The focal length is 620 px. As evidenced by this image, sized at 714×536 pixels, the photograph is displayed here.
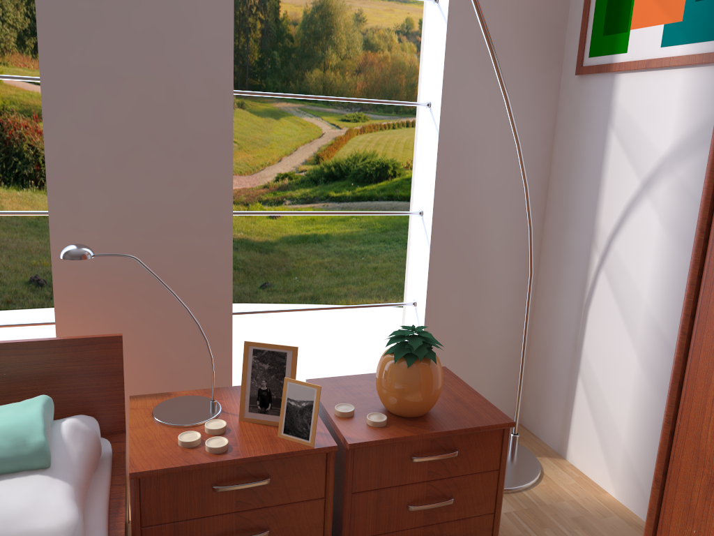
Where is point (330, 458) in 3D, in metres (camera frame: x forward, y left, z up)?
(1.40, 0.06, -0.43)

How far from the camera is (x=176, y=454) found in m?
1.31

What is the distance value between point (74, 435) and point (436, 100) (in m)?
1.47

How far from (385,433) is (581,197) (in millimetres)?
1137

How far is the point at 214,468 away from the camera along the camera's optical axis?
4.32 ft

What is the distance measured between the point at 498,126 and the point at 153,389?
144cm

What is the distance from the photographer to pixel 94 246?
1788mm

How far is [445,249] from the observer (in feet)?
7.15

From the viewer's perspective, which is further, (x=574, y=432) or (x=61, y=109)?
(x=574, y=432)

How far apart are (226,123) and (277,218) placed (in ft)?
6.93

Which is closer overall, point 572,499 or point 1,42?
point 572,499

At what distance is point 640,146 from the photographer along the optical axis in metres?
1.85

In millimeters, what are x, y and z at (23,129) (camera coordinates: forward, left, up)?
(3484, 1880, 780)

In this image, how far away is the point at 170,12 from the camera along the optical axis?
1.72 metres

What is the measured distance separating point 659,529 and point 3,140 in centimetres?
363

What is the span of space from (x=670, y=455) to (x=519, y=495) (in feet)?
2.77

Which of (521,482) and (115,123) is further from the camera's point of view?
(521,482)

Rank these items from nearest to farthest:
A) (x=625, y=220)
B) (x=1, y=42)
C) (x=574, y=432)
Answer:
1. (x=625, y=220)
2. (x=574, y=432)
3. (x=1, y=42)

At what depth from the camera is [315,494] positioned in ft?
4.64

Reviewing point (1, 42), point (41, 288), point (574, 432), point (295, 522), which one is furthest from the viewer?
point (41, 288)

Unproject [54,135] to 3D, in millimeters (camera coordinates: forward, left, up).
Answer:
(1690, 826, 363)

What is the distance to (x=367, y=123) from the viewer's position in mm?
3857

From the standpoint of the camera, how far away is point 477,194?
2.17 metres
